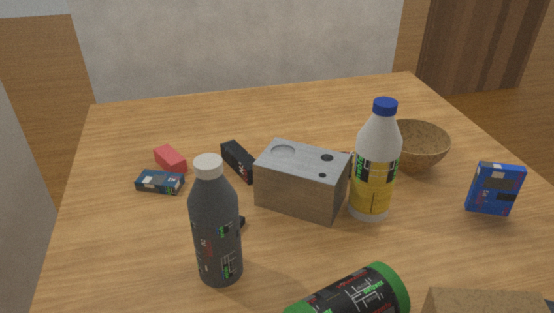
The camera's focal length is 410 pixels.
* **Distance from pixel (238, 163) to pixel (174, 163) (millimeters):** 103 mm
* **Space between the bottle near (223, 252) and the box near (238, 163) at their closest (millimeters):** 140 mm
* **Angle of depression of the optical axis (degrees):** 35°
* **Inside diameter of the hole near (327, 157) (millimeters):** 19 mm
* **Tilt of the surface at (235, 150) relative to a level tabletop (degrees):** 0°
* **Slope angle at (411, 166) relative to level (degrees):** 58°
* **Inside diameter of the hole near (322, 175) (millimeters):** 11 mm
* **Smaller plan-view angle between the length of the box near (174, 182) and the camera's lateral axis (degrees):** 11°
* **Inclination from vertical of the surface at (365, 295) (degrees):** 73°
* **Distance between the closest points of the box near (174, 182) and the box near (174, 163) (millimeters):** 5 mm
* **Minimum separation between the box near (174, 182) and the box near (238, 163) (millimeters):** 80 mm
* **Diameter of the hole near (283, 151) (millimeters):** 36 mm
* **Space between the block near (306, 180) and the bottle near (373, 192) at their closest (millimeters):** 8 mm
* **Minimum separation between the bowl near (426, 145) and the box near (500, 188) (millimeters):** 59 mm
